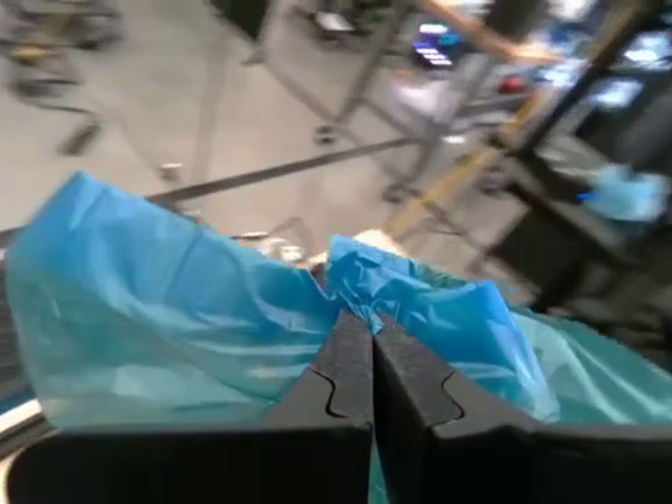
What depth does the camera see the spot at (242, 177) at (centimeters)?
248.8 centimeters
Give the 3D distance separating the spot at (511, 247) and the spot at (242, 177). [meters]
1.573 meters
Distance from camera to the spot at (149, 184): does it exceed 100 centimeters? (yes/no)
yes
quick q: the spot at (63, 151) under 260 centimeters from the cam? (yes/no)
yes
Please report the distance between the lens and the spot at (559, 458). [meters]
0.035 meters
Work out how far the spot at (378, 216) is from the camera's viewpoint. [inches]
113.0 inches
